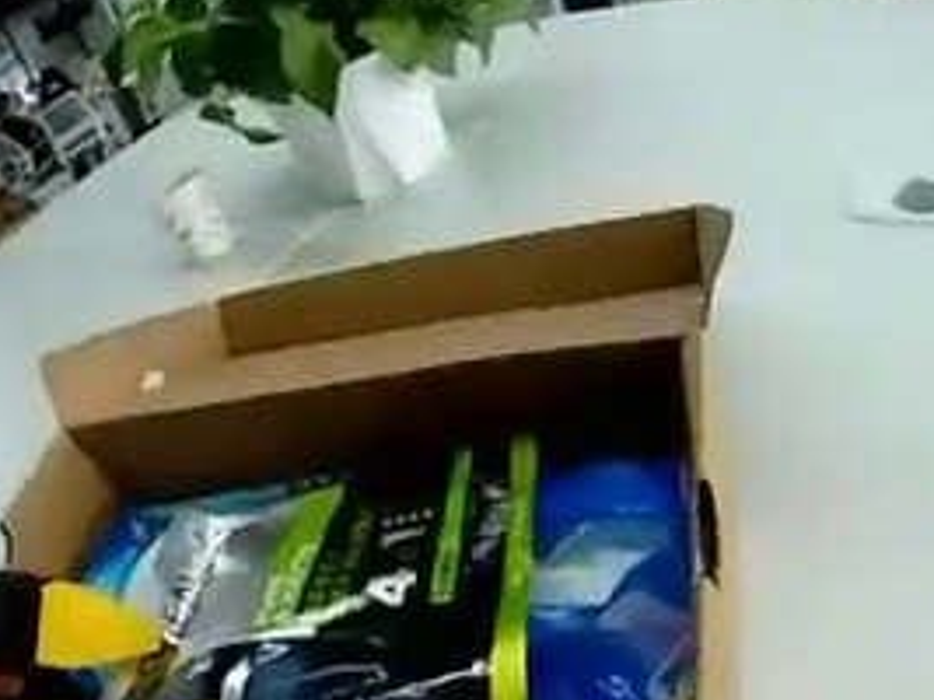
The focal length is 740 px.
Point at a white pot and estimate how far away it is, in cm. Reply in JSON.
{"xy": [365, 152], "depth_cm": 62.8}
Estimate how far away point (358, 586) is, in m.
0.221
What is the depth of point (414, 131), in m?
0.645
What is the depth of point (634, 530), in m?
0.206
